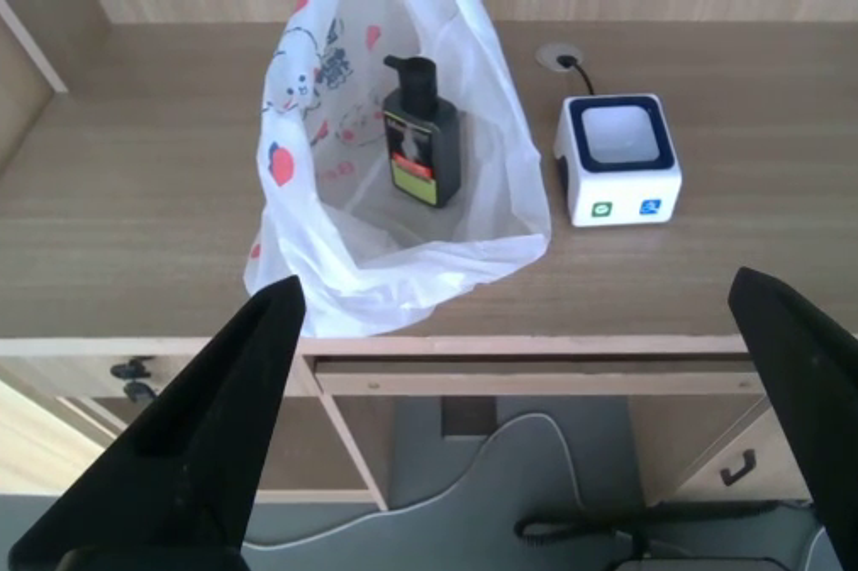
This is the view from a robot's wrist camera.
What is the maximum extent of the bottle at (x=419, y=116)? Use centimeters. 13.0 cm
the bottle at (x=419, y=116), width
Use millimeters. 64 mm
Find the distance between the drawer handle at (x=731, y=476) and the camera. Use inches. 32.1 in
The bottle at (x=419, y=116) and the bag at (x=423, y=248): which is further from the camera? The bottle
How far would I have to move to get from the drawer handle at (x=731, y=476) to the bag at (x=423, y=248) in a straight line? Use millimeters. 647 mm
